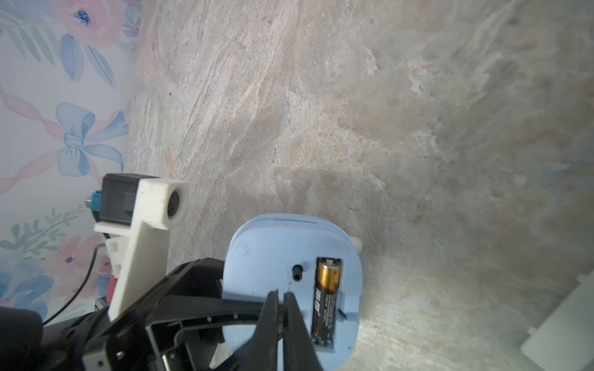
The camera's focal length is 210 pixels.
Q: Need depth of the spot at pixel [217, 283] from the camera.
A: I'd estimate 169 mm.
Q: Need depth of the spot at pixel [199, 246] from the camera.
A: I'd estimate 278 mm.
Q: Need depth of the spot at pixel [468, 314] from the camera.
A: I'd estimate 126 mm.
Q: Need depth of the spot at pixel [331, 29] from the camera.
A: I'd estimate 195 mm.
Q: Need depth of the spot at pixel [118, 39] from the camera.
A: I'd estimate 495 mm.
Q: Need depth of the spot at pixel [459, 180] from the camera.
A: I'd estimate 134 mm.
